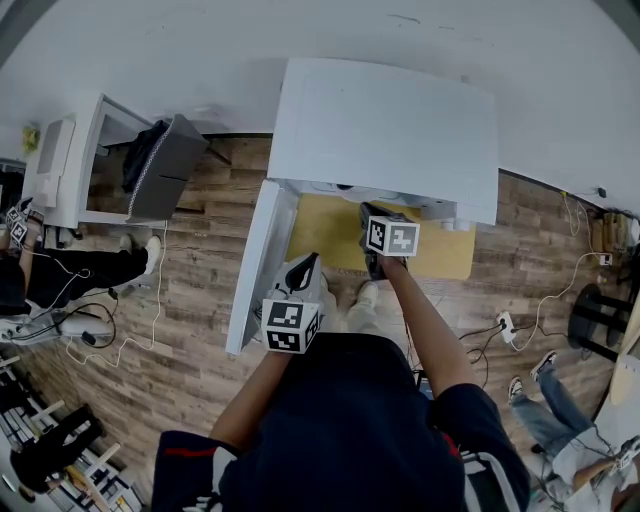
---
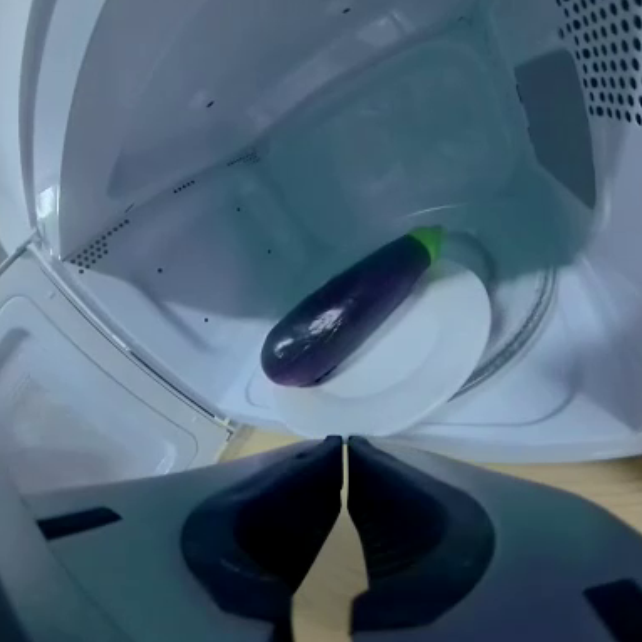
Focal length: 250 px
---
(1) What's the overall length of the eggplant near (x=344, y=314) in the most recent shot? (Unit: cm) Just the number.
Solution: 15.6
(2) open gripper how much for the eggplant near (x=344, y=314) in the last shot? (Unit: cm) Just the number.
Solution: 4.3
